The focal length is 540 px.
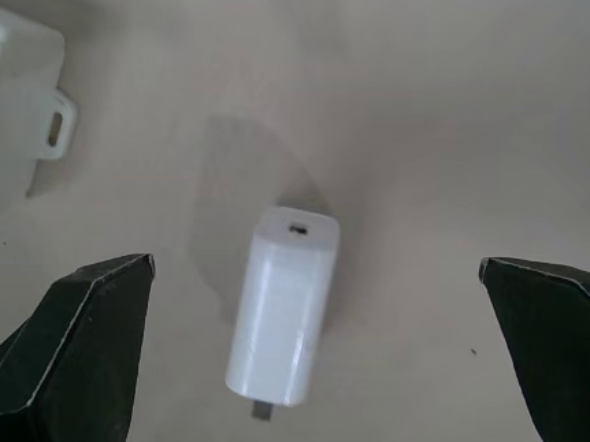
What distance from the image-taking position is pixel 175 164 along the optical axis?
0.18 metres

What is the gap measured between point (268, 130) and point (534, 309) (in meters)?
0.11

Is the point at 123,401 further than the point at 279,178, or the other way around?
the point at 279,178

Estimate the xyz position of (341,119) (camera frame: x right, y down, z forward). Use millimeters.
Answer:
(15, -33, 178)

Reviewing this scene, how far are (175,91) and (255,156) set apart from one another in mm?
34

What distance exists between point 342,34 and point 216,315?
0.346 feet

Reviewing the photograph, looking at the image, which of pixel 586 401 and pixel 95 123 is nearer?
pixel 586 401

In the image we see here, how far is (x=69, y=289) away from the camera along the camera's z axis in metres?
0.07

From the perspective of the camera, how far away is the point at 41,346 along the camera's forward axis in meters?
0.07

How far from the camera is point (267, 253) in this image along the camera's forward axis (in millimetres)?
155

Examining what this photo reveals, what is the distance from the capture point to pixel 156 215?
189 millimetres

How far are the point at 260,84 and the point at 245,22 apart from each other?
20mm

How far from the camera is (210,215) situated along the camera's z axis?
0.619 ft

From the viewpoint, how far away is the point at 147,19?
0.17 metres

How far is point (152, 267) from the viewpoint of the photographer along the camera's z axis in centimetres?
10.7

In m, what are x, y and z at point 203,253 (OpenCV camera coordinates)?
(-0.033, 0.012, 0.192)

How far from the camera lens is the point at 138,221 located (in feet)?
0.62

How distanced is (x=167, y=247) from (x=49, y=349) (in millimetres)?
129

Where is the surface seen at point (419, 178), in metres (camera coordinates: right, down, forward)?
(0.041, -0.014, 0.180)

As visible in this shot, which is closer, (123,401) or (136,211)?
(123,401)

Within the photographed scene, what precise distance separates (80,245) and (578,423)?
16.6cm
